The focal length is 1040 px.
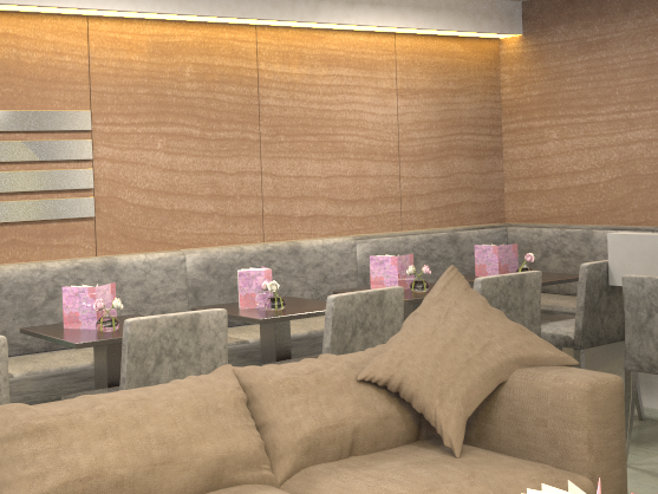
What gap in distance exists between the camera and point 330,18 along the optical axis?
543 cm

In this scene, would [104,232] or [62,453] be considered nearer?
[62,453]

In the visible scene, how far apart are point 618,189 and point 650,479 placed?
7.12 feet

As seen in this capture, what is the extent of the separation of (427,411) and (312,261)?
2.47 metres

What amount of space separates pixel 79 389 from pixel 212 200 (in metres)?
1.38

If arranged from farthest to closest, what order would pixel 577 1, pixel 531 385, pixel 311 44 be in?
pixel 577 1, pixel 311 44, pixel 531 385

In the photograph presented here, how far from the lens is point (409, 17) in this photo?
5.78 meters

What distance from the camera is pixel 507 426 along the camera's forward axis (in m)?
3.10

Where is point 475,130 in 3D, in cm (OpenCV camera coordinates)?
(88, -71, 639)

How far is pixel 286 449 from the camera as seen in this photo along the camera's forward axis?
2.86 meters

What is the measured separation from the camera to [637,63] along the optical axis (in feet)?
18.9

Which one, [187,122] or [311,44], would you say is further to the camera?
[311,44]

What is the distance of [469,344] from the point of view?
3081mm

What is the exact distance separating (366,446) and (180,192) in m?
2.42

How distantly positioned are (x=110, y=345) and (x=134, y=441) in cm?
131

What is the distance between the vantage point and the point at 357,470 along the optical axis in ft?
9.41

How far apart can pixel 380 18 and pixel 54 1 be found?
191cm

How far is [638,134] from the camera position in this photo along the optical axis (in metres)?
5.80

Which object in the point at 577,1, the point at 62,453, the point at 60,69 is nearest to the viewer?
the point at 62,453

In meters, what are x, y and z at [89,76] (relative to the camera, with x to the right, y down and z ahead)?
(-1.12, -0.80, 4.79)

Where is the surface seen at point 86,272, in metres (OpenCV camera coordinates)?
(-1.09, 0.12, 4.63)

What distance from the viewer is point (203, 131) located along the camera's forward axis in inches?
204

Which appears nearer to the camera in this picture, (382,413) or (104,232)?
(382,413)
